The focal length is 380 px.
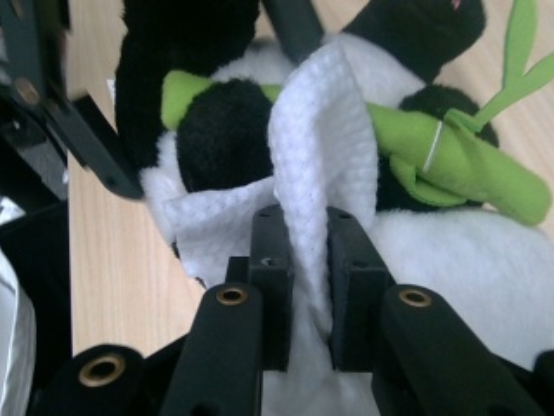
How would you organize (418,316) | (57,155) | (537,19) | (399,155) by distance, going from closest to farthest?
(418,316) → (399,155) → (537,19) → (57,155)

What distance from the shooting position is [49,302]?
333mm

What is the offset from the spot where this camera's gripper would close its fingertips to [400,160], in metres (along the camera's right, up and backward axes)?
(0.042, 0.024, -0.030)

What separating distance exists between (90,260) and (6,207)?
1.075m

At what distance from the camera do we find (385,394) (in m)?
0.068

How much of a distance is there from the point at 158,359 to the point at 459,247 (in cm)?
12.6

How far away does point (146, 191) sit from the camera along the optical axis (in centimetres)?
14.5

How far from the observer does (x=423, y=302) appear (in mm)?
68

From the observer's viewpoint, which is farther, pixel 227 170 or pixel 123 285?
pixel 123 285

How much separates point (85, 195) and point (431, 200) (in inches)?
8.64

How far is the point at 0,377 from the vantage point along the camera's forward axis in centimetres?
27.4

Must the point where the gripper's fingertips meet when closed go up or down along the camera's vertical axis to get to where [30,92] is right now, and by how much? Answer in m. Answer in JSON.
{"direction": "up", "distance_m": 0.042}

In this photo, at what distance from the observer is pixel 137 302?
8.55 inches

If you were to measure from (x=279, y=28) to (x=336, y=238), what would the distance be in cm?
8.3

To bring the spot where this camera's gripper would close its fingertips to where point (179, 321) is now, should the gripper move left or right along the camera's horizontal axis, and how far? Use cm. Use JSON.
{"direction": "left", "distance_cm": 6.0}

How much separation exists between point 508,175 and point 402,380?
0.116 m

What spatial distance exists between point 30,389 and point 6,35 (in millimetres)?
293

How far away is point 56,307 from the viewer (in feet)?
1.091

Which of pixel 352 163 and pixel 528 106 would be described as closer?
pixel 352 163

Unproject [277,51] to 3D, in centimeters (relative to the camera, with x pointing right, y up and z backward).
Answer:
(0.0, 5.8, -14.0)

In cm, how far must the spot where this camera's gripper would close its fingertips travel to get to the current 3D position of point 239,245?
1.8

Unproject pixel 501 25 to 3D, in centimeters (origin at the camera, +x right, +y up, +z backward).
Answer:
(14.7, 12.0, -25.1)

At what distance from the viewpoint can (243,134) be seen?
132 mm

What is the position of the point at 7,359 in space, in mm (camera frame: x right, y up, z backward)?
(-208, -117, -281)

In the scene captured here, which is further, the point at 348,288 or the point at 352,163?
the point at 352,163

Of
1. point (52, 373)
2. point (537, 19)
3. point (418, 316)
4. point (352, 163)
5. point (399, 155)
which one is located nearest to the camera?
point (418, 316)

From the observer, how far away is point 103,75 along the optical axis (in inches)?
11.67
